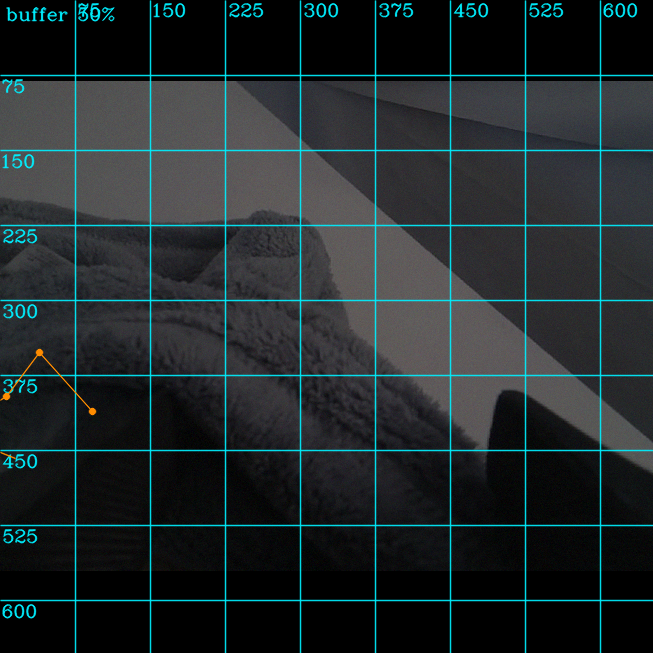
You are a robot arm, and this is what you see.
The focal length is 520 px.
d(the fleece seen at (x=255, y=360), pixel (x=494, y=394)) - 198 mm
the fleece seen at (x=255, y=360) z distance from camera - 134 mm
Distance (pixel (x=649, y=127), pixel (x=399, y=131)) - 353 mm
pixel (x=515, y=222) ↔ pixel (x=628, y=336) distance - 211 mm
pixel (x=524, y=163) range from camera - 696 mm
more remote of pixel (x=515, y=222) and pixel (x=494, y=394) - Pixel (x=515, y=222)
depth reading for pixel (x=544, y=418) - 101 mm
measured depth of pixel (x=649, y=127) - 579 mm
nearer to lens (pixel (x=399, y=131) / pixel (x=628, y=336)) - Pixel (x=628, y=336)
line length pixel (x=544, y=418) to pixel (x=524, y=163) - 677 mm
